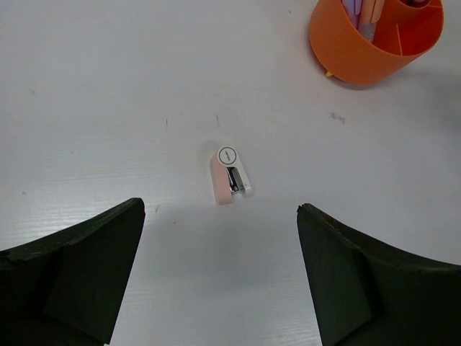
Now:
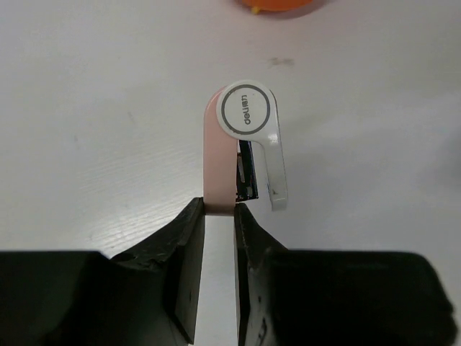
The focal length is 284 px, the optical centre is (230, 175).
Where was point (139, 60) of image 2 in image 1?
[235, 78]
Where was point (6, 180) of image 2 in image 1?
[94, 136]
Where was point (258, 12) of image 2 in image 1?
[330, 76]
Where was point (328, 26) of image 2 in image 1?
[373, 104]
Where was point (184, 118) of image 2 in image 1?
[260, 135]
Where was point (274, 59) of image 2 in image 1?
[333, 114]
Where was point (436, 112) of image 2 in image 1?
[429, 189]
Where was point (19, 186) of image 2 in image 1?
[105, 144]
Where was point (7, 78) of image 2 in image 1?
[122, 52]
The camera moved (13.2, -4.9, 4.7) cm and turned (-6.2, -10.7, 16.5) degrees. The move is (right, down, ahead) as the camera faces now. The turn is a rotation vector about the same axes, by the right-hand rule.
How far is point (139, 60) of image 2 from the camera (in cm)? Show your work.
In image 1: (235, 78)
Lens distortion: small
Corrected for the turn = (235, 78) rotated by (6.2, 10.7, -16.5) degrees = (255, 36)
Parallax in x = 255 - 139 = 116 px
Pixels from centre = 255 - 230 = 25 px
Depth = (focal length × move right - pixels from centre × move ahead) / parallax = (284 × 13.2 - 25 × 4.7) / 116 = (3748.8 - 117.5) / 116 = 3631.3 / 116 = 31.3 cm
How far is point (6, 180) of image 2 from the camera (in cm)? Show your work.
In image 1: (94, 136)
Lens distortion: small
Corrected for the turn = (94, 136) rotated by (6.2, 10.7, -16.5) degrees = (143, 139)
Parallax in x = 143 - 6 = 137 px
Pixels from centre = 143 - 230 = -87 px
Depth = (focal length × move right - pixels from centre × move ahead) / parallax = (284 × 13.2 - (-87) × 4.7) / 137 = (3748.8 - (-408.9)) / 137 = 4157.7 / 137 = 30.3 cm
